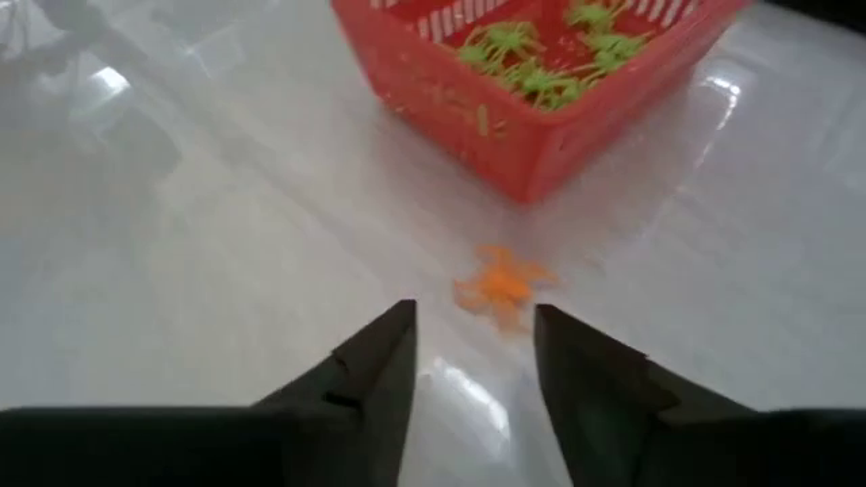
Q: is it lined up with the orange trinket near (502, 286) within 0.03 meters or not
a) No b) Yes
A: b
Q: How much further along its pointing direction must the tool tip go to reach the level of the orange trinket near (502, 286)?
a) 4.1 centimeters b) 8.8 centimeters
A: a
